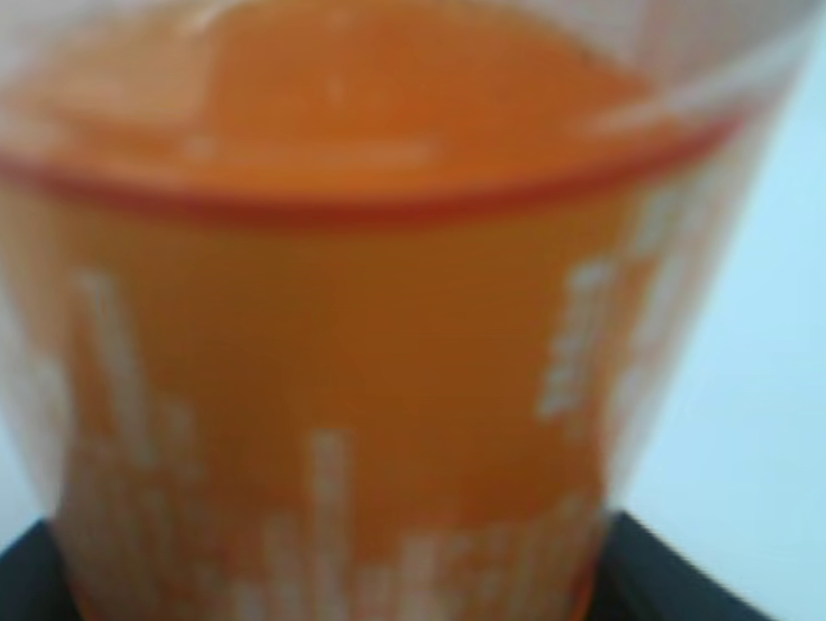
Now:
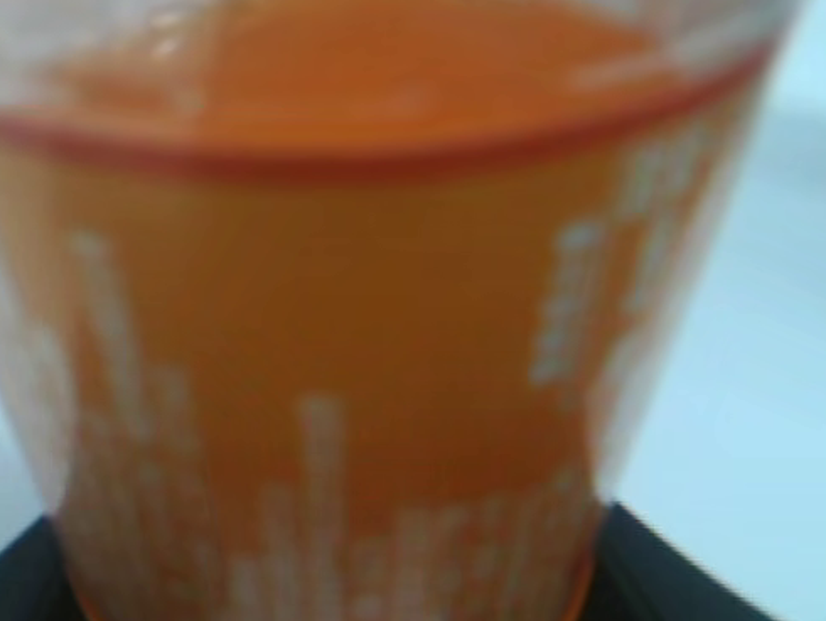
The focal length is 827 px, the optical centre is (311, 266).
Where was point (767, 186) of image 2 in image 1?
out of view
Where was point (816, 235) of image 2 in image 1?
out of view
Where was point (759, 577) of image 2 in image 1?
out of view
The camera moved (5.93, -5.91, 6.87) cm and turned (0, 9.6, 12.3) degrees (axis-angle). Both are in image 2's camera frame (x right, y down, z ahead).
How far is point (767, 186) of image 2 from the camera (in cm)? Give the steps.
In image 1: out of view, so can't triangulate
Depth ≈ 28.6 cm
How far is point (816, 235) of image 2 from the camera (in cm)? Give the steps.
In image 1: out of view, so can't triangulate
Depth ≈ 26.8 cm
